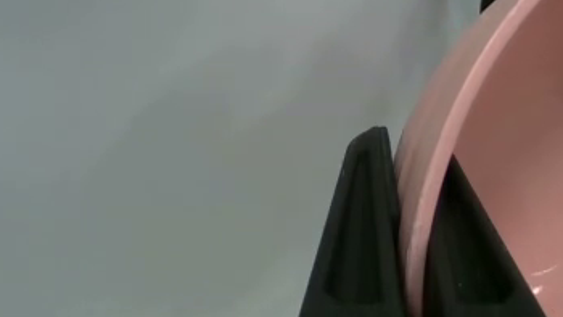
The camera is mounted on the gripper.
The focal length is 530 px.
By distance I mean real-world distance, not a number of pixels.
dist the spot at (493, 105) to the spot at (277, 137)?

Around 8.8 centimetres, point to point.

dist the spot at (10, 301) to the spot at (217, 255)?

Around 7.2 centimetres, point to point.

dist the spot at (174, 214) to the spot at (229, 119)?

Around 4.0 centimetres, point to point.

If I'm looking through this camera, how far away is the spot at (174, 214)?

I'd say 19.6 centimetres.

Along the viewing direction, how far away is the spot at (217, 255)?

Close to 21.9 centimetres.

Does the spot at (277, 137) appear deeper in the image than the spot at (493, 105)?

yes

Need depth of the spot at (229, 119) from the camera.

It's about 18.7 centimetres away.

